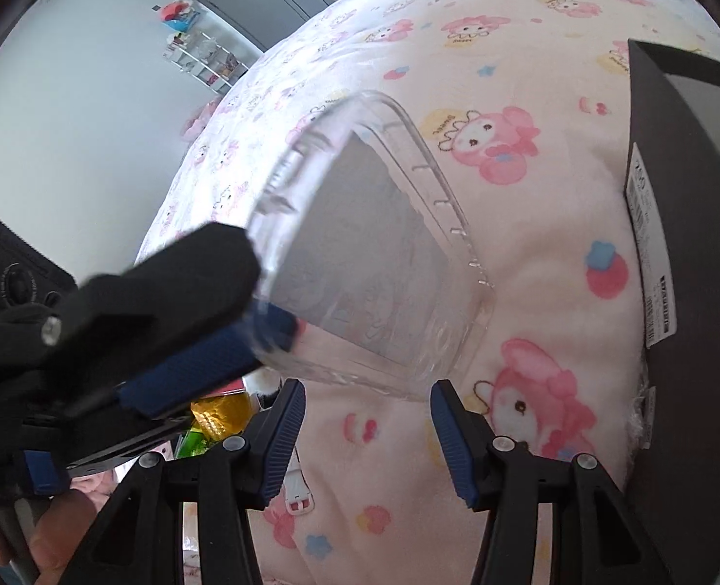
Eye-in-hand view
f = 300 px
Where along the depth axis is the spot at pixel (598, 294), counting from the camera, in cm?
13.1 cm
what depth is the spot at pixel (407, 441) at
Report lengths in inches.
6.6 in
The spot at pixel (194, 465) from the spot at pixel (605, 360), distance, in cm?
18.7 cm
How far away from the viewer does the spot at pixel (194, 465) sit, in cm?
6.7 cm
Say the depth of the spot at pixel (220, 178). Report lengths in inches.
18.3 in
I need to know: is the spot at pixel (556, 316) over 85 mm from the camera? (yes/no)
Yes
